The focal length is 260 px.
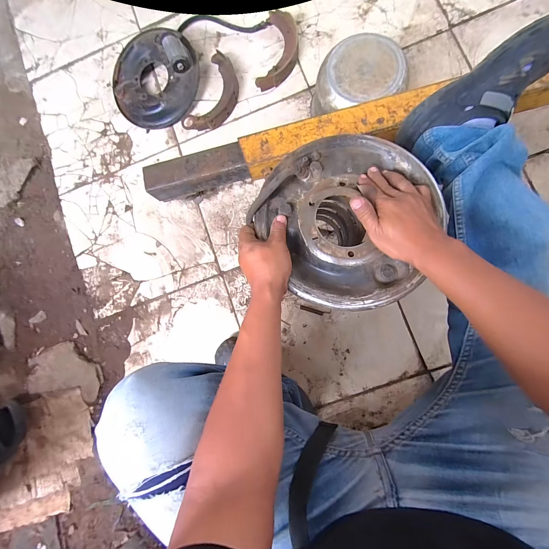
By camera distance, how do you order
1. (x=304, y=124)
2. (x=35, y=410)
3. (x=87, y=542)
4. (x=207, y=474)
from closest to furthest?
(x=207, y=474), (x=304, y=124), (x=87, y=542), (x=35, y=410)

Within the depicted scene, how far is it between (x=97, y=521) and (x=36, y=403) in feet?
1.154

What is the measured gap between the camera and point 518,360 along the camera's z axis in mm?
248

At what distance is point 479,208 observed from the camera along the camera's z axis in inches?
15.75

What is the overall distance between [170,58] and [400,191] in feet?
2.390

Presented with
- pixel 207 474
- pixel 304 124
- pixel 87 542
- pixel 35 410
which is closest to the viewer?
pixel 207 474

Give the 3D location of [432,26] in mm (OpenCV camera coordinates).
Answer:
(416, -655, 688)

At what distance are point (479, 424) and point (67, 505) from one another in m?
0.953

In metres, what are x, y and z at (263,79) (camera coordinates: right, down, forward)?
(-0.030, -0.526, 0.705)

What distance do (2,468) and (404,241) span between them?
42.77 inches

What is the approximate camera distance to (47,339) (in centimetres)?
75.2

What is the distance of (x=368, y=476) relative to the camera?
0.310 m

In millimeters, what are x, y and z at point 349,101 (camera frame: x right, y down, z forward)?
(166, -381, 576)

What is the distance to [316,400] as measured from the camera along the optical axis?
64.7 cm

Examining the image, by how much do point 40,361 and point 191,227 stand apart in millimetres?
574

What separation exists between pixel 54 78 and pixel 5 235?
1.660ft

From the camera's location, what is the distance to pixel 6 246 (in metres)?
0.795

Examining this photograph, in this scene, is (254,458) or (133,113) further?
(133,113)

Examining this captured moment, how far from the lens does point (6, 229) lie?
2.608 ft

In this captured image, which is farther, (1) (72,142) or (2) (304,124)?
(1) (72,142)

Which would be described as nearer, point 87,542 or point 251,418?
point 251,418

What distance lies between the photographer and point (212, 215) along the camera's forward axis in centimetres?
72.4

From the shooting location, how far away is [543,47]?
0.381 metres
